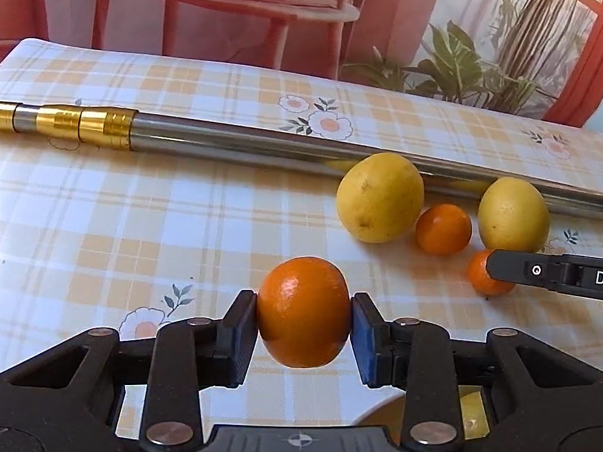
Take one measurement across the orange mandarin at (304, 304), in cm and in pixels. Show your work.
True size ≈ 3.8 cm
Endpoints: (304, 257), (304, 368)
Size in pixels = 368 - 257 = 111 px
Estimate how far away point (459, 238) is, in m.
0.287
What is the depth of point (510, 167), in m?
0.394
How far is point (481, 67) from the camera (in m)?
0.701
